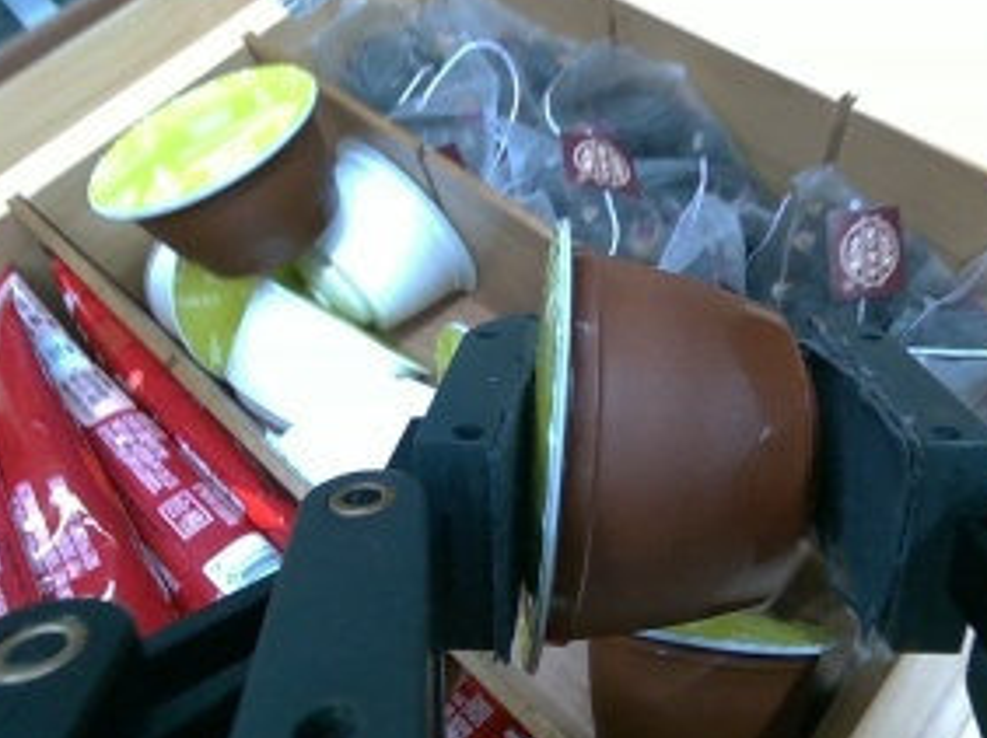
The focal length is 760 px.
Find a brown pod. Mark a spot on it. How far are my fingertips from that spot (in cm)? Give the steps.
Where the fingertips would meet: pixel (670, 390), depth ≈ 11.4 cm
Brown pod: pixel (684, 505), depth ≈ 8.2 cm
Ahead = object depth - fingertip depth = 8.2 - 11.4 = -3.2 cm
Right of the fingertips ≈ -0.1 cm
Down from the fingertips ≈ 1.0 cm
Total distance = √(ahead² + right² + down²) = √((-3.2)² + (-0.1)² + 1.0²) = 3.4 cm
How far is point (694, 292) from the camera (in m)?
0.10
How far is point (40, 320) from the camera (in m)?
0.17
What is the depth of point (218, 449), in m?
0.15
